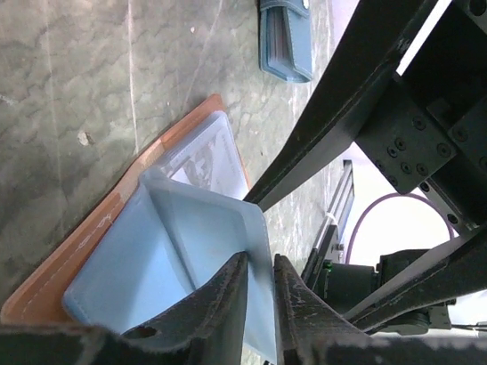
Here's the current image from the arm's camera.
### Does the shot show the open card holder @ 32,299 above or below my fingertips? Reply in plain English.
The open card holder @ 32,299 appears below the fingertips in the shot.

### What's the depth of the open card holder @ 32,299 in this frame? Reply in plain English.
The z-distance from the camera to the open card holder @ 32,299 is 12.2 centimetres.

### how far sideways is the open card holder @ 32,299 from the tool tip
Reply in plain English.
To be in line with the open card holder @ 32,299, the fingertips should slide 7.2 centimetres left.

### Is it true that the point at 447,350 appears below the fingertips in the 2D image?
Yes.

